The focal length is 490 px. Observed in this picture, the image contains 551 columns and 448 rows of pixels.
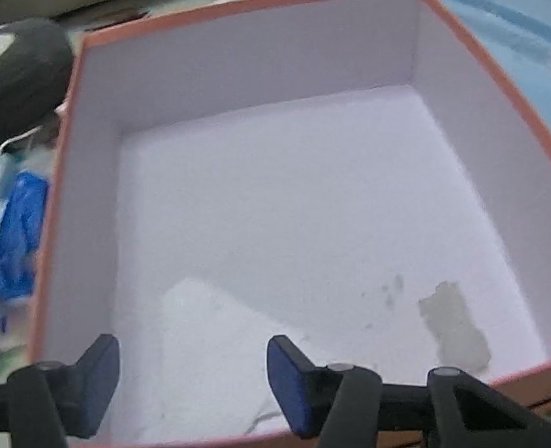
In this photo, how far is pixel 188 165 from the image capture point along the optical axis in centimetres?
42.9

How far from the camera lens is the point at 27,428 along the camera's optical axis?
6.4cm

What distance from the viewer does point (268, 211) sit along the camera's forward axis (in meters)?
0.393

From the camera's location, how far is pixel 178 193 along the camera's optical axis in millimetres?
409

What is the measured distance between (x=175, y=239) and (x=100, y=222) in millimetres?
62

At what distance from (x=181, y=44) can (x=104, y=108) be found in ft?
0.297

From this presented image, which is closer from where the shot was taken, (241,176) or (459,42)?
(459,42)

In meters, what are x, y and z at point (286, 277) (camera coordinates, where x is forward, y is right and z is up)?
(0.355, 0.009, -0.039)

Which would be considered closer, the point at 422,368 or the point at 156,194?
the point at 422,368

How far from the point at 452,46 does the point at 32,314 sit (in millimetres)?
362

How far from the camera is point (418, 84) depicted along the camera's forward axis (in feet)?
1.509

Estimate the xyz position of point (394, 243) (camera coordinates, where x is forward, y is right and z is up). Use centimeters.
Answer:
(36.7, 9.2, -1.4)

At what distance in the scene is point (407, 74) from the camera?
1.530 feet

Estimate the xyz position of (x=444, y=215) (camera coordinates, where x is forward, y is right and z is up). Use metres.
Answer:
(0.379, 0.138, 0.007)

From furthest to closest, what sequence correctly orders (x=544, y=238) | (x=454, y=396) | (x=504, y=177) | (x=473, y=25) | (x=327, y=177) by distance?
(x=473, y=25)
(x=327, y=177)
(x=504, y=177)
(x=544, y=238)
(x=454, y=396)

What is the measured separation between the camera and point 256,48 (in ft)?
1.370

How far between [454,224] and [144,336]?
0.831 feet

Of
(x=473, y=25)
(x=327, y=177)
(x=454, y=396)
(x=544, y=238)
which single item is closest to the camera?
(x=454, y=396)

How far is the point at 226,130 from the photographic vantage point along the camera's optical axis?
17.83 inches

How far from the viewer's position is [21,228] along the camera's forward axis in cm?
33.5

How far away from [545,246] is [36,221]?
0.373 meters

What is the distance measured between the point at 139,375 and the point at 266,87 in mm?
287

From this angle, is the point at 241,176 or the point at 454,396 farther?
the point at 241,176
